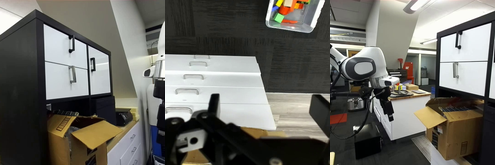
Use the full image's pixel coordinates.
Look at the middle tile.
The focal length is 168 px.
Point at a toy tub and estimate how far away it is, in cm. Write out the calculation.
Location: (299, 25)
Opposite edges: (266, 16), (318, 16)
Span in the image = 318 − 266 = 52 px
Physical span ≈ 34.3 cm
Depth = focal length × physical span / span in the image = 168 × 34.3 / 52 = 110.8 cm
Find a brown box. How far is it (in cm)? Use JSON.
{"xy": [255, 131], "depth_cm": 49.7}
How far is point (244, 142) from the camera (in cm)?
8.3
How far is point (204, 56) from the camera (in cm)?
118.8
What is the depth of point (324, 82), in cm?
150.3
